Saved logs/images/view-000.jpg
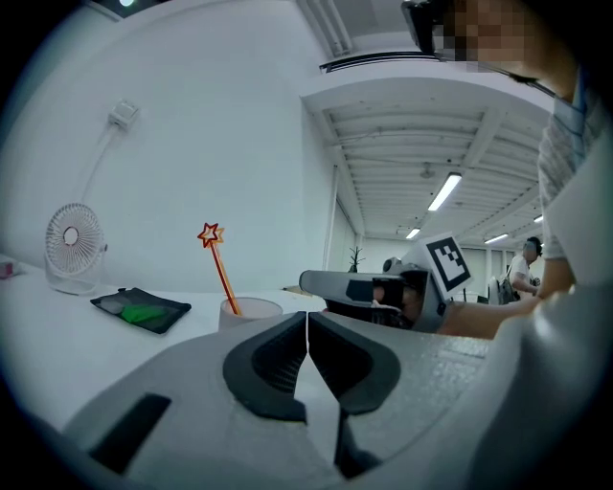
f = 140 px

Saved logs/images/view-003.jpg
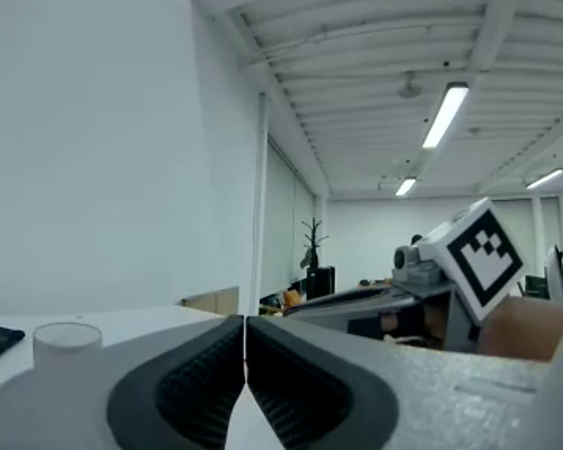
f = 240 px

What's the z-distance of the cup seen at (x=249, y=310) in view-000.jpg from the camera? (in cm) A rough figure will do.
18 cm
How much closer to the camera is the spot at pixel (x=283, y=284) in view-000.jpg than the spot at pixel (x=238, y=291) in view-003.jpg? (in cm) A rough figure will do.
55 cm
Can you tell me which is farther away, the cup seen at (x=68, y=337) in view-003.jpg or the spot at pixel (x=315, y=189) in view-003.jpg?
The spot at pixel (x=315, y=189) in view-003.jpg
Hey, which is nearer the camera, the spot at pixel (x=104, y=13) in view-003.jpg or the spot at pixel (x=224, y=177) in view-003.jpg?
The spot at pixel (x=104, y=13) in view-003.jpg
